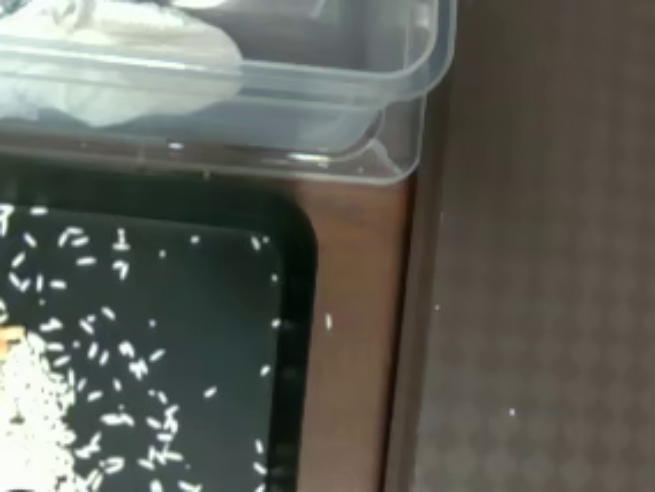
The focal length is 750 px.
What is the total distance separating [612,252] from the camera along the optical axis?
342 millimetres

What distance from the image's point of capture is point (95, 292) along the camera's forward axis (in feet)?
1.021

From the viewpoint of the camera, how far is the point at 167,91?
259 mm

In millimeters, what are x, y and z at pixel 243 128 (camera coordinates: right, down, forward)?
(-34, -47, 306)

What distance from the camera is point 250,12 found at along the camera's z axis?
1.125ft

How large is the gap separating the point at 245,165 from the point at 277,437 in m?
0.116

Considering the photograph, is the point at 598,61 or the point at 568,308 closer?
the point at 568,308

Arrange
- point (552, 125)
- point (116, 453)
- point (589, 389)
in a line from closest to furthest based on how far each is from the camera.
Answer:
1. point (116, 453)
2. point (589, 389)
3. point (552, 125)

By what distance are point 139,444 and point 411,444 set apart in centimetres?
11.1

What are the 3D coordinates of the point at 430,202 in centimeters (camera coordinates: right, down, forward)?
(4.6, -1.9, 33.4)

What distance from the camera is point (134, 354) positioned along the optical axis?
30.8cm

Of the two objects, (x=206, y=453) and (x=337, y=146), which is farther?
(x=337, y=146)

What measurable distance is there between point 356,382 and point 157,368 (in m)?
0.082

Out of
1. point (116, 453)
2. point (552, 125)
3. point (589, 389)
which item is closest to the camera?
point (116, 453)

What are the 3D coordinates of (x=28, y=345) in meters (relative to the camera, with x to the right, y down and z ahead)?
(-0.118, 0.040, 0.304)

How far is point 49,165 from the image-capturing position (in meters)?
0.311

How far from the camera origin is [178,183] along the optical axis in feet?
1.040

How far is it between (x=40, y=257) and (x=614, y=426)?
0.842ft

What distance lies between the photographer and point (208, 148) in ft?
1.063

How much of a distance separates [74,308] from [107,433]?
52 millimetres

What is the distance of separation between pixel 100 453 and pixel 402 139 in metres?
0.182

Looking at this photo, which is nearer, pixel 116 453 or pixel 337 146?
pixel 116 453

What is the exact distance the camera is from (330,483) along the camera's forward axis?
30.8cm
